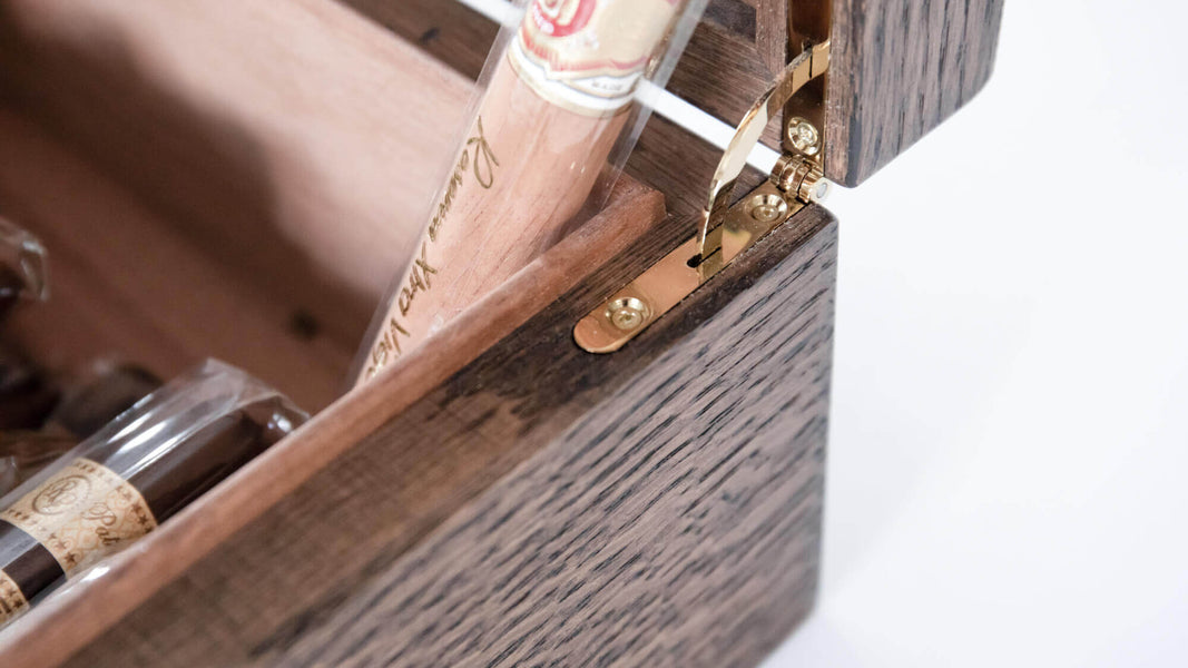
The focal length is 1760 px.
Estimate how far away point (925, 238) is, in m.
0.360
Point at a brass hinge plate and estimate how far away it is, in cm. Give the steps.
Pixel: (722, 215)
Opposite edges: (607, 351), (828, 45)
Span in the image = √((828 − 607)² + (351 − 45)²) = 377 px
True span ≈ 5.6 cm
Depth = focal length × true span ÷ span in the image = 1760 × 5.6 ÷ 377 = 26.1 cm
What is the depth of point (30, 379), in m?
0.369
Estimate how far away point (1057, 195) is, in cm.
33.7
